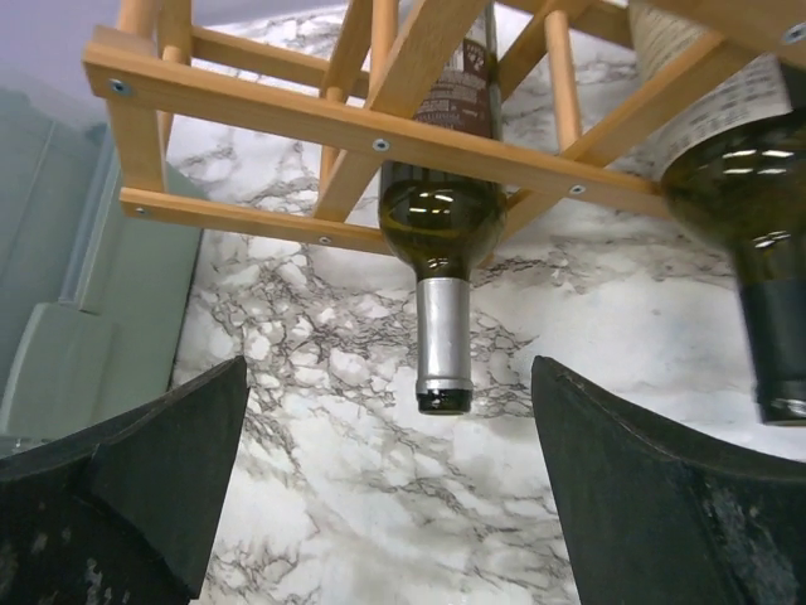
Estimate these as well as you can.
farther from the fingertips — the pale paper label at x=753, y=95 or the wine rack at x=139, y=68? the pale paper label
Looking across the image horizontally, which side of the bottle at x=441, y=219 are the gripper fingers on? left
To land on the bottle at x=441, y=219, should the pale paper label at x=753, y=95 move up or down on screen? down
